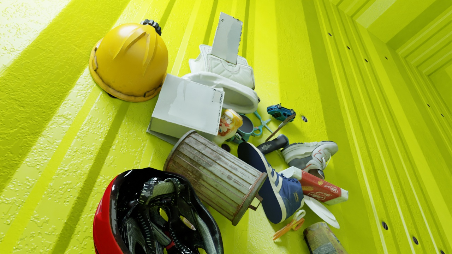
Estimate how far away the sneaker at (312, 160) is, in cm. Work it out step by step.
Edge pixels: (281, 150), (337, 150)
Physical span across the view ≈ 18.5 cm
Span in pixels = 337 - 281 = 56 px
Focal length ≈ 320 px
Depth = focal length * physical span / span in pixels = 320 * 18.5 / 56 = 105.7 cm
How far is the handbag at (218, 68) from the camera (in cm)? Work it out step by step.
Edge pixels: (188, 60), (254, 78)
Physical span across the view ≈ 21.9 cm
Span in pixels = sqrt((254 - 188)^2 + (78 - 60)^2) = 68 px
Depth = focal length * physical span / span in pixels = 320 * 21.9 / 68 = 103.1 cm
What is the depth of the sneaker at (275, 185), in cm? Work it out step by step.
Edge pixels: (245, 141), (282, 221)
Physical span across the view ≈ 24.2 cm
Span in pixels = sqrt((282 - 245)^2 + (221 - 141)^2) = 88 px
Depth = focal length * physical span / span in pixels = 320 * 24.2 / 88 = 88.0 cm
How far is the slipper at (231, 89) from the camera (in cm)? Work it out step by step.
Edge pixels: (182, 76), (257, 107)
Physical span across the view ≈ 23.6 cm
Span in pixels = sqrt((257 - 182)^2 + (107 - 76)^2) = 81 px
Depth = focal length * physical span / span in pixels = 320 * 23.6 / 81 = 93.2 cm
